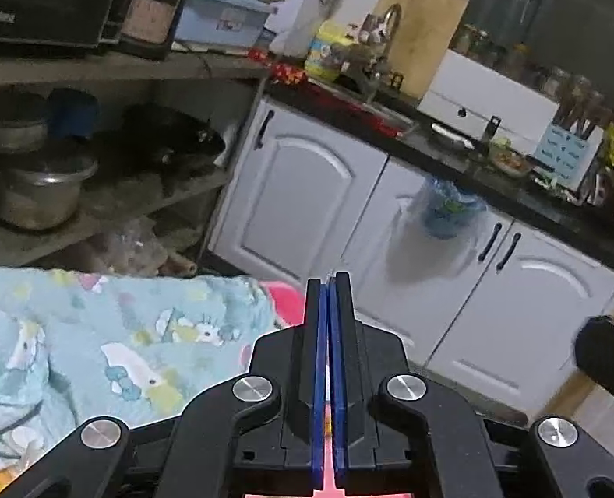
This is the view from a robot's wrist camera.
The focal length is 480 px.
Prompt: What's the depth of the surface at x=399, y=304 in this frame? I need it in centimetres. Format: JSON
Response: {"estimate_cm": 150}

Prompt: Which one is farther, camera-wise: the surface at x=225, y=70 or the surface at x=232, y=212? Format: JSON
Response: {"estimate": "surface at x=232, y=212"}

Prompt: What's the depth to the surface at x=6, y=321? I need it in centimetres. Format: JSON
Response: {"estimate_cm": 39}

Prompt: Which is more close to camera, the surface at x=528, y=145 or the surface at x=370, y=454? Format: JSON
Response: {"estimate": "surface at x=370, y=454"}

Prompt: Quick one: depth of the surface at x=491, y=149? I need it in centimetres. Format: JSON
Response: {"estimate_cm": 162}

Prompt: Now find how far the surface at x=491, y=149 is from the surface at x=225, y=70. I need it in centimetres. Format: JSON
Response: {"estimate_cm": 101}

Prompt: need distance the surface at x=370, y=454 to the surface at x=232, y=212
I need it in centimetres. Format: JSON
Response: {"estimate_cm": 153}

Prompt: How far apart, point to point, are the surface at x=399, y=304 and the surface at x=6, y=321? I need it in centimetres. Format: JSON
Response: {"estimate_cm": 125}

